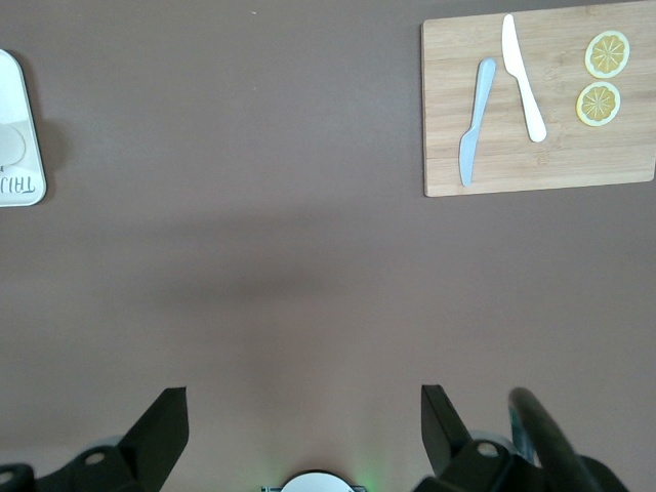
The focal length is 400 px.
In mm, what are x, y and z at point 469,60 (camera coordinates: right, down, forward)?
(190, -254, 535)

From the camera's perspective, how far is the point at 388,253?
611 mm

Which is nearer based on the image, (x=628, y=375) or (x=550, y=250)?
(x=550, y=250)

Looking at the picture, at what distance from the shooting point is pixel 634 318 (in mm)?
625

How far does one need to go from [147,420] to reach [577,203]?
2.105 ft

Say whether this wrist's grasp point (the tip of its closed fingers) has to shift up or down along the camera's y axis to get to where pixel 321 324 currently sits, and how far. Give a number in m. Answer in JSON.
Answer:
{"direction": "down", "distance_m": 0.064}

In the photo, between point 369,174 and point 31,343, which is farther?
point 31,343

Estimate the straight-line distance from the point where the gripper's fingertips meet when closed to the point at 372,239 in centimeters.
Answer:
45.5

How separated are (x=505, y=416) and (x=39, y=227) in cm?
81.7

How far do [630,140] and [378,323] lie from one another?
45.1 cm

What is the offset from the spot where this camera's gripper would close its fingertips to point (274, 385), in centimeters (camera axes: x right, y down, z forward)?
(-8.3, 17.2, 50.0)

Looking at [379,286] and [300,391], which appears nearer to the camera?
[379,286]

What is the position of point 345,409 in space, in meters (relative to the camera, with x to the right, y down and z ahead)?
(0.026, 0.275, 0.671)

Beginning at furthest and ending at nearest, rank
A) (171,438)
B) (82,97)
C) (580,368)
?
(580,368)
(82,97)
(171,438)

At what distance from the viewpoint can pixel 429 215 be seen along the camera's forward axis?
0.597 meters

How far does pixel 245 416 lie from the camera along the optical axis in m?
0.678

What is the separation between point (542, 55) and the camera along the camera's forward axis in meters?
0.535

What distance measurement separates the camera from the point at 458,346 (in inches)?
25.26

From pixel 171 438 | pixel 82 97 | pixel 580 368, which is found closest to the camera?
pixel 171 438

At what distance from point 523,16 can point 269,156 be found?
0.393m

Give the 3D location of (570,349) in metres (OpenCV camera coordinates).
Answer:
(0.390, 0.165, 0.638)

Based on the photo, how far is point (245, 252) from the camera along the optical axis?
0.615m

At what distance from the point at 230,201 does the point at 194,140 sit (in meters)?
0.101

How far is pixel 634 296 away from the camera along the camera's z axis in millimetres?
617

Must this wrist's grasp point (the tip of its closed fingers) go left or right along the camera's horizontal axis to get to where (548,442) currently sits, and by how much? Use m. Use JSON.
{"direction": "right", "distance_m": 0.069}

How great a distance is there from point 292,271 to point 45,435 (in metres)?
0.538

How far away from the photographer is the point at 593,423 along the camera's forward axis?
667 mm
